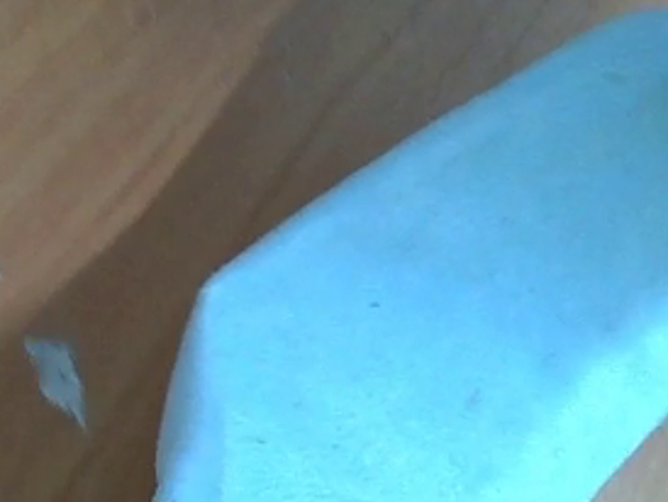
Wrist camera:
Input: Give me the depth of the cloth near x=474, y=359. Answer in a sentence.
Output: The distance between the lens and the cloth near x=474, y=359 is 134 mm.
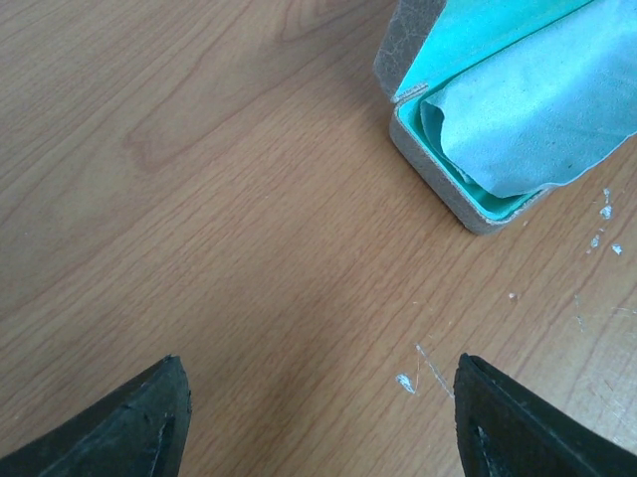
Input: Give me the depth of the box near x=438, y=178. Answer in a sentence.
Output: The distance between the lens and the box near x=438, y=178 is 156 mm.
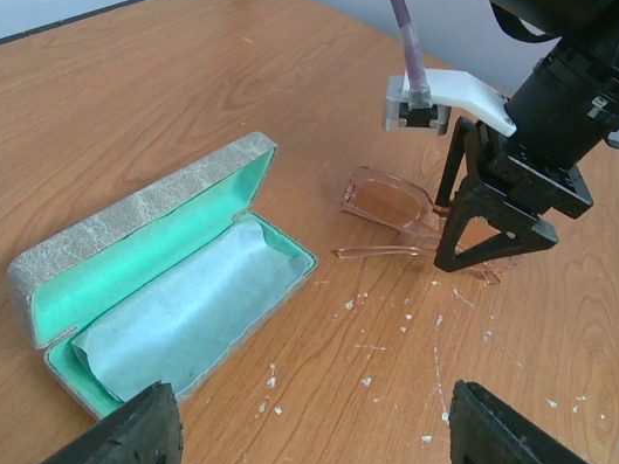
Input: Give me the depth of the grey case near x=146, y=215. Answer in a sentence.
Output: The distance between the lens and the grey case near x=146, y=215 is 214 mm.
